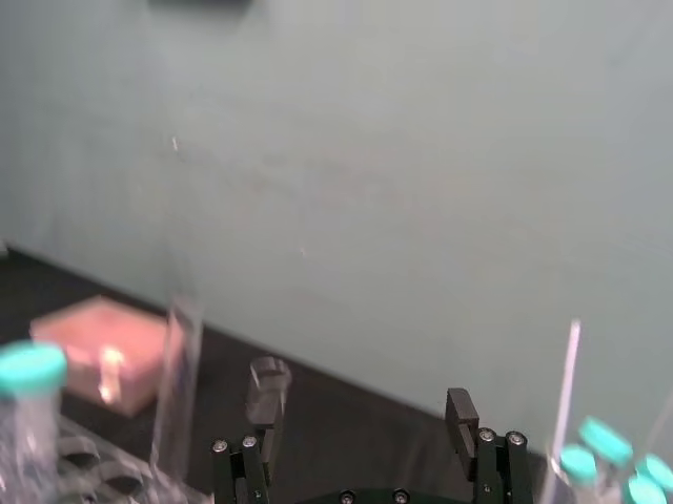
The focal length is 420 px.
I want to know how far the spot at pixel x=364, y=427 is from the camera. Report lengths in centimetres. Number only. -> 44.1
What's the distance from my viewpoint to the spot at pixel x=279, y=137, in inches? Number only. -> 30.7
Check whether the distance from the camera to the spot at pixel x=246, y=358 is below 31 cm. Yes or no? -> No
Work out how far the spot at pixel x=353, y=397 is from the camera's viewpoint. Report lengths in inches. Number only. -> 19.2
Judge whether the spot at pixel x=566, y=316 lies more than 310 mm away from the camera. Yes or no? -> Yes
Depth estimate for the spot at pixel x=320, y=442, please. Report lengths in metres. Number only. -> 0.409
